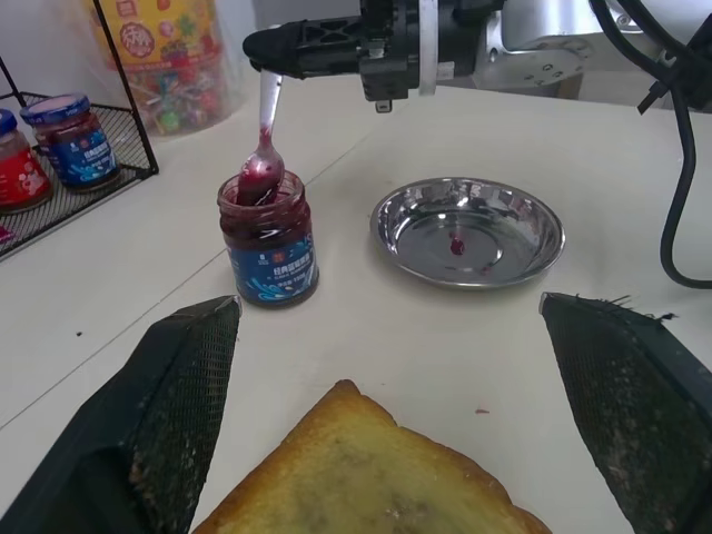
From the lens, pixel (554, 37) is about twenty-two centimetres away.
The distance from pixel (431, 225) to pixel (417, 436) is twenty centimetres.
In this image, the depth of pixel (244, 264) is roughly twenty-eight centimetres.
Seen from the camera, pixel (417, 436) lies at a depth of twenty-one centimetres.
As far as I can tell, pixel (418, 474) is nineteen centimetres from the camera.
The distance between the lens and pixel (431, 225) is thirty-six centimetres.
From the viewpoint of this photo, pixel (476, 482) is nineteen centimetres away.
